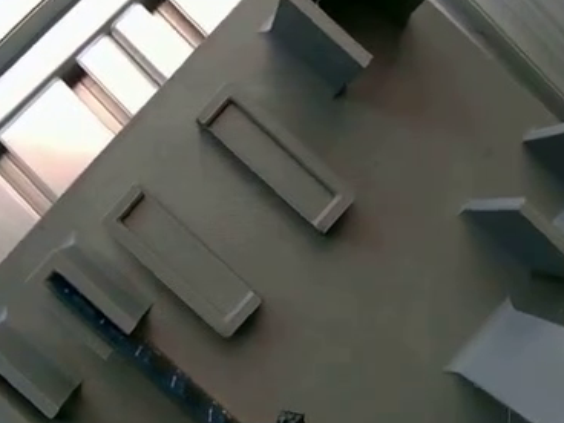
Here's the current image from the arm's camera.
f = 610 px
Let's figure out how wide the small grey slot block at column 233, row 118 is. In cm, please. 1.8 cm, roughly.
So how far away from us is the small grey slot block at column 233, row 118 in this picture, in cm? 20.3 cm or so.
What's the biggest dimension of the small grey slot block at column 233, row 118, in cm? I make the small grey slot block at column 233, row 118 about 5.7 cm.
